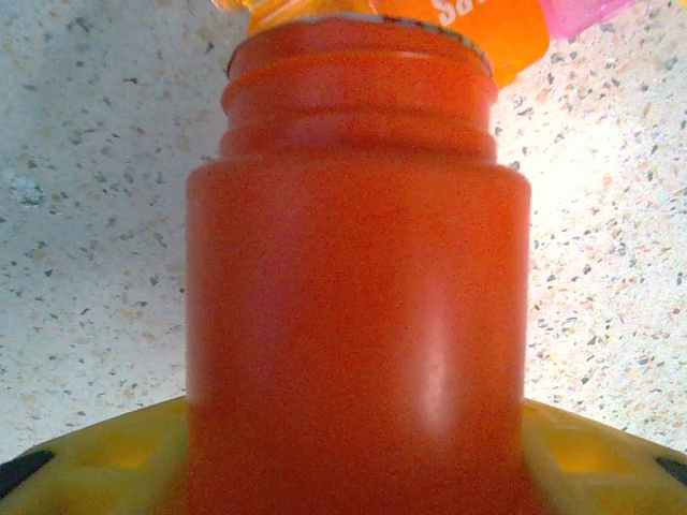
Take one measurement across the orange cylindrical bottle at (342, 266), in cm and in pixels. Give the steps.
Physical span ≈ 4.8 cm
Edge pixels: (188, 266), (526, 266)
Span in the image = 526 - 188 = 338 px
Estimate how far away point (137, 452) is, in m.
0.07
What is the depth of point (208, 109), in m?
0.11
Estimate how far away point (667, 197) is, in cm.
13.2
